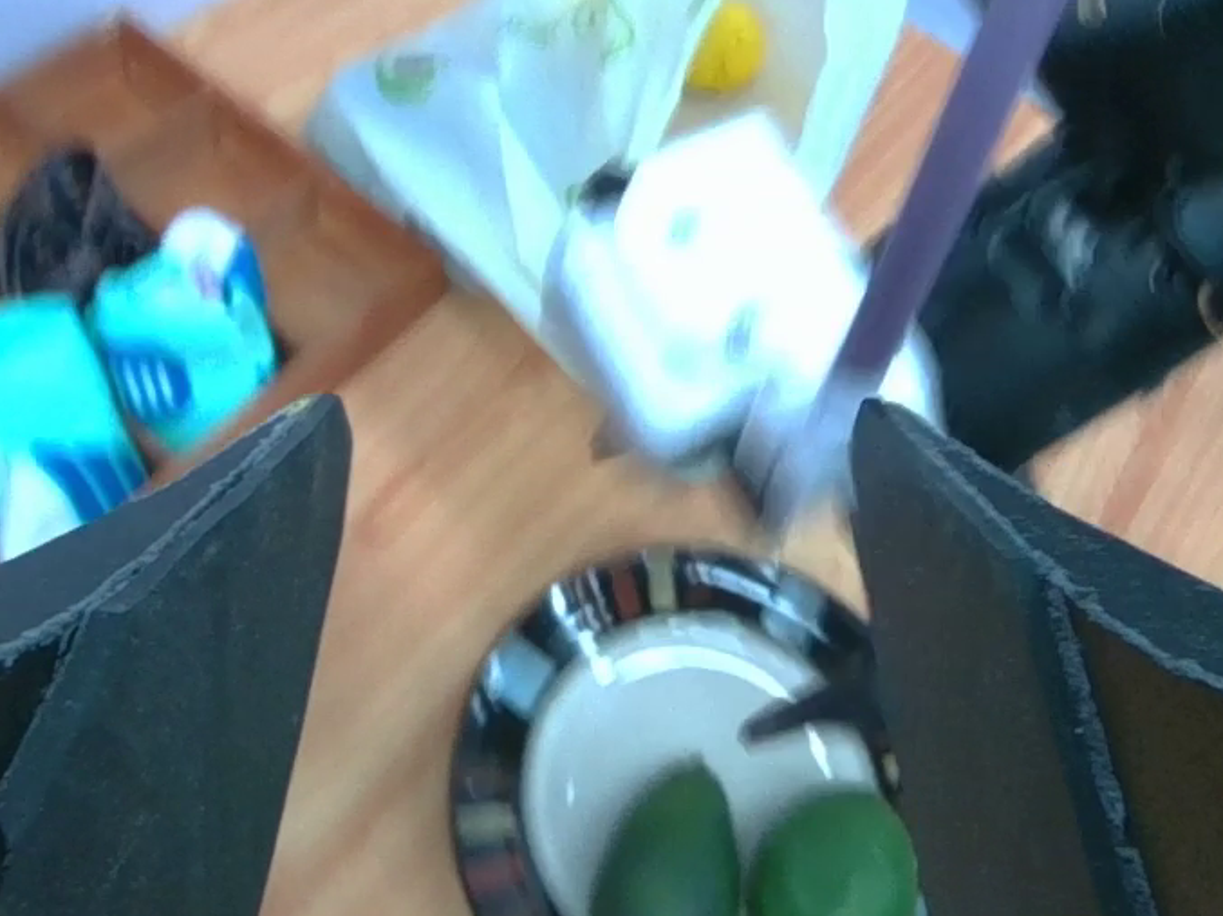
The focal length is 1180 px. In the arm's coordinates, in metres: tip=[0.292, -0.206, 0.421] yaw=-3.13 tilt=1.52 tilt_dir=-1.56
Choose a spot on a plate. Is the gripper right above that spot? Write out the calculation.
Plate: pixel (678, 636)
Spot straight below the gripper: below the image
Gap right in the image ≈ 0.084 m
Gap up in the image ≈ 0.126 m
Image right, in the arm's axes = (cos(yaw), sin(yaw)) = (cos(-3.13), sin(-3.13)) = (-1.000, -0.012)
Image up, in the arm's axes = (-sin(yaw), cos(yaw)) = (0.012, -1.000)
Move = gap right × image right + gap up × image up = 0.084 × (-1.000, -0.012) + 0.126 × (0.012, -1.000) = (-0.082, -0.127) m
New position = tip + move = (0.292, -0.206) + (-0.082, -0.127) = (0.210, -0.333) m
Distance to move = √((-0.082)² + (-0.127)²) = 0.151 m
Lined up (within 0.02 m)? 0.151 ≥ 0.02, so no
